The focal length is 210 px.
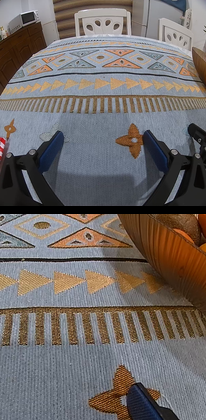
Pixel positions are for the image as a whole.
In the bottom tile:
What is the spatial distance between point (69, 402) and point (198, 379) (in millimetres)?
93

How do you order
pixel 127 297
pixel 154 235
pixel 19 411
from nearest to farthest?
pixel 19 411 < pixel 154 235 < pixel 127 297

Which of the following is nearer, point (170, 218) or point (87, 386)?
point (87, 386)

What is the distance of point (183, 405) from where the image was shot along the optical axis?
12.1 centimetres

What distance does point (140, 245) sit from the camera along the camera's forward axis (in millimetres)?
154

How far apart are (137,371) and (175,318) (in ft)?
0.20

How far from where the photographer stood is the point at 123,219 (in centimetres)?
15.5

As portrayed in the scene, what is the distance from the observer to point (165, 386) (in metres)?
0.13

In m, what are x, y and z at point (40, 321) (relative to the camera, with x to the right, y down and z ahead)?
(-0.041, 0.003, 0.136)

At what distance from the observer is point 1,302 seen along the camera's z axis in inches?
5.46

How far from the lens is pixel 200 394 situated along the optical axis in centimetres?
12.9

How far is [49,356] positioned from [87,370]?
2.4 centimetres

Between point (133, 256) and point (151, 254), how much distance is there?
66 mm

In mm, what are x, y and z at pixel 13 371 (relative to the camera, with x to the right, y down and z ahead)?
(-50, 32, 109)

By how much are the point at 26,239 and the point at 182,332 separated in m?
0.17

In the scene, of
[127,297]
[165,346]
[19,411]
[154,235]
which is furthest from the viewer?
[127,297]

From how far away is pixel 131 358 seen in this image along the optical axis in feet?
0.44

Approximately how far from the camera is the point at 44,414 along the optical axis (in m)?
0.10

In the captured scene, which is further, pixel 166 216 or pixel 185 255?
pixel 166 216

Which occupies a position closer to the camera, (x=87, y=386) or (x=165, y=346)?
(x=87, y=386)

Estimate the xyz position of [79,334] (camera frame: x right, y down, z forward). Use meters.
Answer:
(-0.016, 0.011, 0.137)

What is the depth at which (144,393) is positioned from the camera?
103 mm

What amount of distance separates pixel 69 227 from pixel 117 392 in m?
0.18
